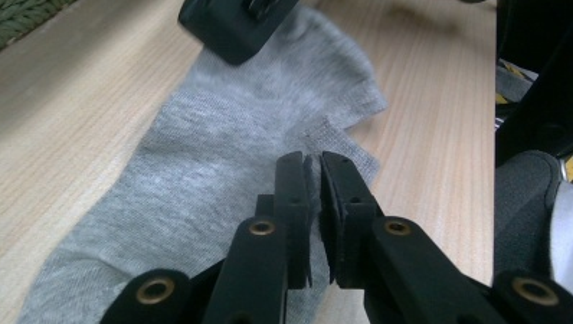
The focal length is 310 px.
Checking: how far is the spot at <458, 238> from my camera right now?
Approximately 125 millimetres.
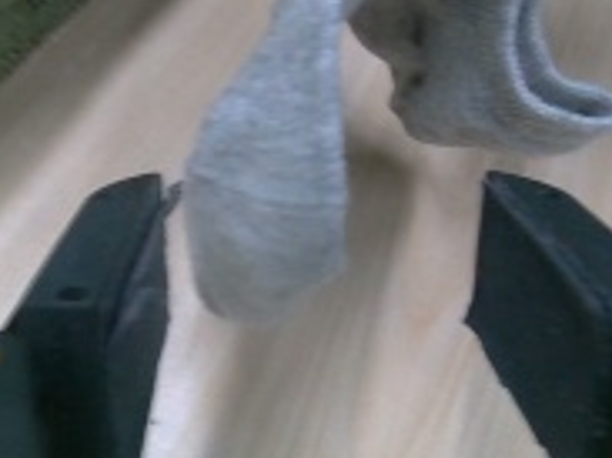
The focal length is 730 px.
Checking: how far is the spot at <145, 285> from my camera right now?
Approximately 87 millimetres.
